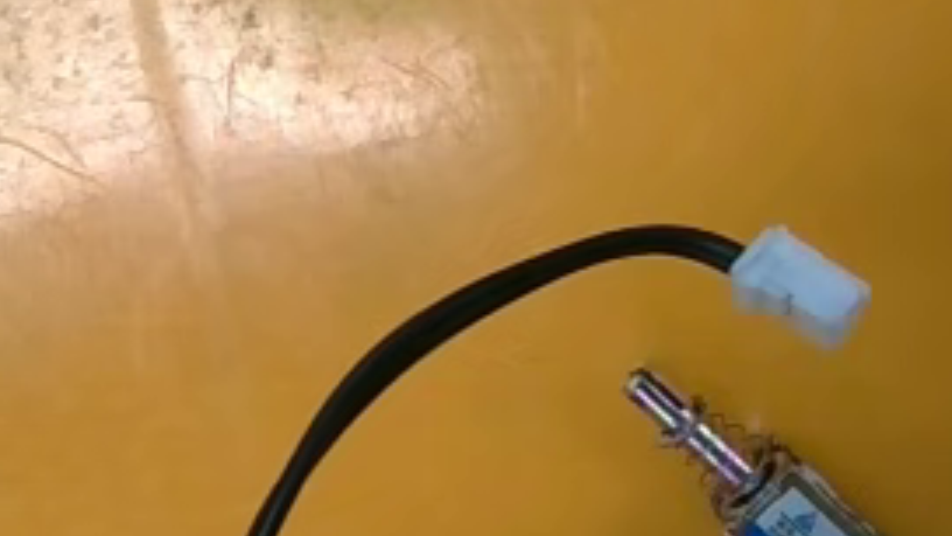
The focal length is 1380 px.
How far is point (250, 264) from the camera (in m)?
0.20
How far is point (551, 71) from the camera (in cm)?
19.5
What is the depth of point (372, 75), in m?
0.20
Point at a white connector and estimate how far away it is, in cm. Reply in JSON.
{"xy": [778, 275], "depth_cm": 19.6}
